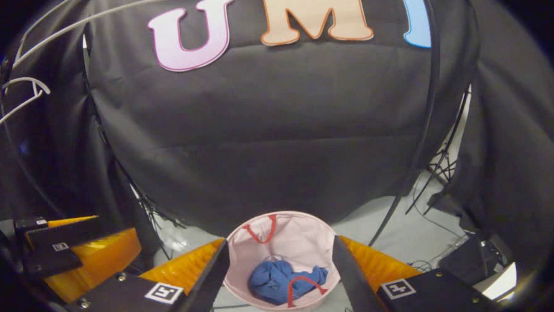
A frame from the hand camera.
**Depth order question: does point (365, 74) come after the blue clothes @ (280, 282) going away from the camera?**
No

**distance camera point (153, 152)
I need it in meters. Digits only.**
0.605

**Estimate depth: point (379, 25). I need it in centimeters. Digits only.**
39.9

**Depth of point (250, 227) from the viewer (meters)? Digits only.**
0.632

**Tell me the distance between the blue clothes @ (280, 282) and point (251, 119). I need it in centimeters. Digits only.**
70.1

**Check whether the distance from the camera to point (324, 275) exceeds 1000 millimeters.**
No

